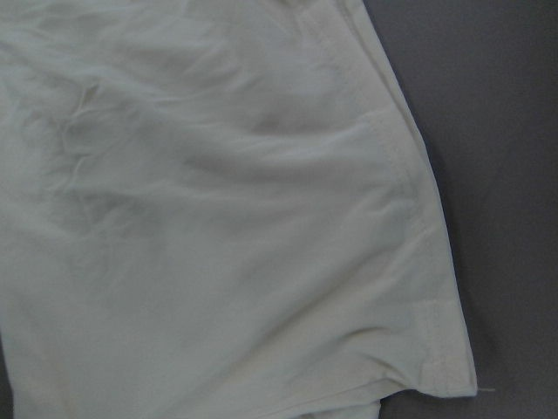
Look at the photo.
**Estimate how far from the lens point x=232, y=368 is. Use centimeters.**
24.8 cm

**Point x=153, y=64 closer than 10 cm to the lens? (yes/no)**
No

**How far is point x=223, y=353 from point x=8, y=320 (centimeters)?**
16.3 cm

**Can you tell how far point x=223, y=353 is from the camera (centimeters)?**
25.0 cm

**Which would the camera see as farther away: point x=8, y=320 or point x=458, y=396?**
Point x=8, y=320

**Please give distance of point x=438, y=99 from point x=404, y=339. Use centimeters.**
14.0 cm

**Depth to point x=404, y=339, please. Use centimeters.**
22.9 cm

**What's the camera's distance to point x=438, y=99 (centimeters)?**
23.6 cm

